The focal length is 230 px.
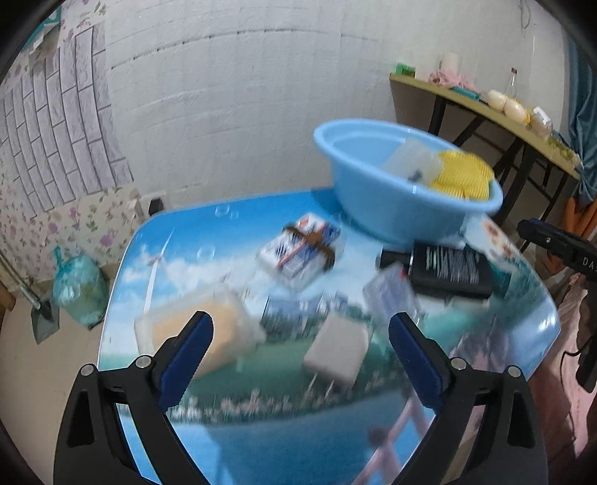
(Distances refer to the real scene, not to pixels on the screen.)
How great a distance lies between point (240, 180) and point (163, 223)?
50.2 cm

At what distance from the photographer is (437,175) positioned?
0.222 meters

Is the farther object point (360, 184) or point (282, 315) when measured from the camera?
point (360, 184)

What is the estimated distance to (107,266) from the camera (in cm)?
77.8

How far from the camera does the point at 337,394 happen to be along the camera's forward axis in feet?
0.470

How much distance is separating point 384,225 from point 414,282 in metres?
0.073

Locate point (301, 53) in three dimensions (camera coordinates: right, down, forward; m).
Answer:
(0.004, -0.563, 0.479)

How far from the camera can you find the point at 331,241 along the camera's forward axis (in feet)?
0.696

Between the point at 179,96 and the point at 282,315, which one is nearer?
the point at 282,315

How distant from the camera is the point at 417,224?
0.208 meters

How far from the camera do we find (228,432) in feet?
0.390

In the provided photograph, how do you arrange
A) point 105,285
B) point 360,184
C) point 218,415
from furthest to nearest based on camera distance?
point 105,285 > point 360,184 > point 218,415

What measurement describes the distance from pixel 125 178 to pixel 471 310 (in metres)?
0.911

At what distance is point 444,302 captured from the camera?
0.641 feet

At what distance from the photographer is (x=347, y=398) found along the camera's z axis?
0.461 feet

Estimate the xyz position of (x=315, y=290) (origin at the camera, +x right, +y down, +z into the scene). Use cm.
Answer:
(1.5, 3.8, 21.1)

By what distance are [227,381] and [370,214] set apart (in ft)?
0.691

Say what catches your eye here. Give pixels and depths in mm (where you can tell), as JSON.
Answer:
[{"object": "green bag", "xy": [78, 287]}, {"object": "white block", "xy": [338, 353], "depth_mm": 143}, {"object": "black case", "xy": [448, 269], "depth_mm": 184}, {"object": "picture-printed table", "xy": [261, 429], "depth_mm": 123}, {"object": "strapped box", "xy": [302, 250], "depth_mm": 208}, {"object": "light blue basin", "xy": [392, 209], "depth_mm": 209}]
